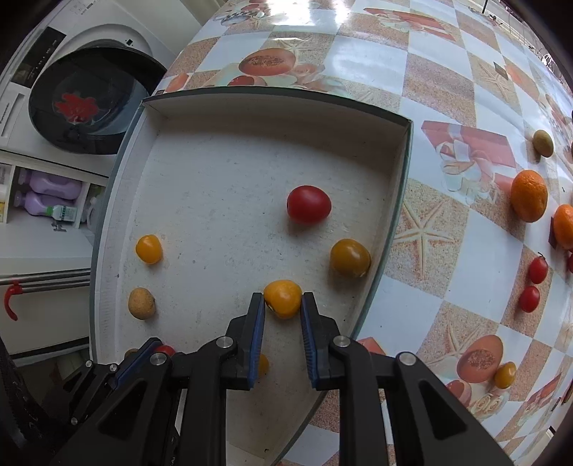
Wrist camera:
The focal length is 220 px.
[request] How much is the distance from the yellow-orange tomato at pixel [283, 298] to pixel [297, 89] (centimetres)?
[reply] approx. 12 centimetres
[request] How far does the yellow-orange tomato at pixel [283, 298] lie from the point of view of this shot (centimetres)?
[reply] approx. 12 centimetres
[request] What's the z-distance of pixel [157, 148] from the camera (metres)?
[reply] approx. 0.17 metres
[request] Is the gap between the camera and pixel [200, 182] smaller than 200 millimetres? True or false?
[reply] true
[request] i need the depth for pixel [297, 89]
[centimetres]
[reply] approx. 10 centimetres
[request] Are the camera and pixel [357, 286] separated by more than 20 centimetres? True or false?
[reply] false
